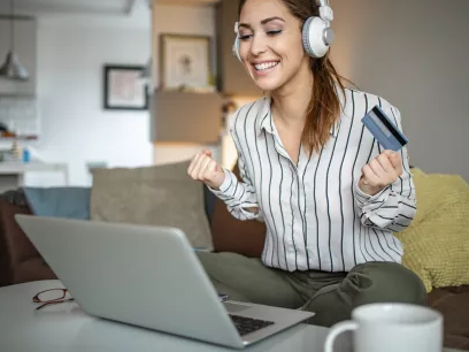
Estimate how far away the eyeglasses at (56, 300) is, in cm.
119.2
